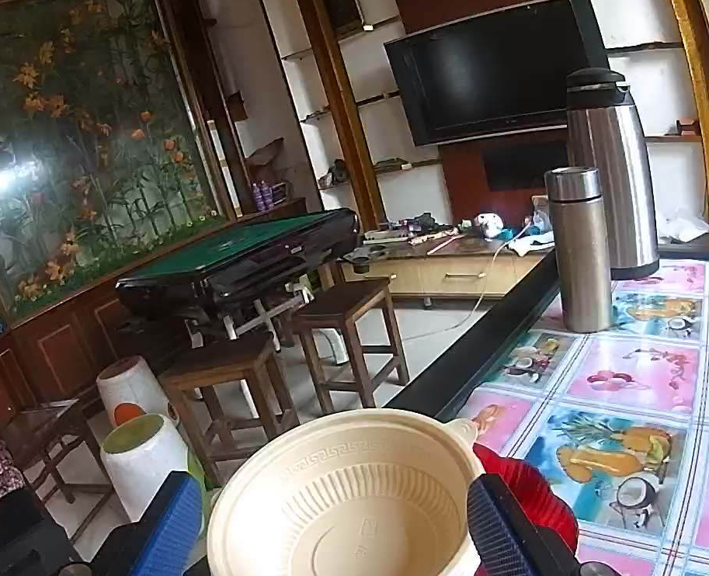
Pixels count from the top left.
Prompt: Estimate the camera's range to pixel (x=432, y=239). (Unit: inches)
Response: 114.1 inches.

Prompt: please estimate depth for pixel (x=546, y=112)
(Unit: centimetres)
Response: 226.8 centimetres.

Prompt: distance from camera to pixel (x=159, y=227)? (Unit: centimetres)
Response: Around 313.7 centimetres.

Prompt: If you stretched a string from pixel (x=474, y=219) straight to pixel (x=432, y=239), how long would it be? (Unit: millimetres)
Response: Roughly 307 millimetres in a straight line.

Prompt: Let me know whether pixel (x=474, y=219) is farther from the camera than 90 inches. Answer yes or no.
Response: yes

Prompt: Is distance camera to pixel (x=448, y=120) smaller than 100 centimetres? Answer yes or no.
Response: no

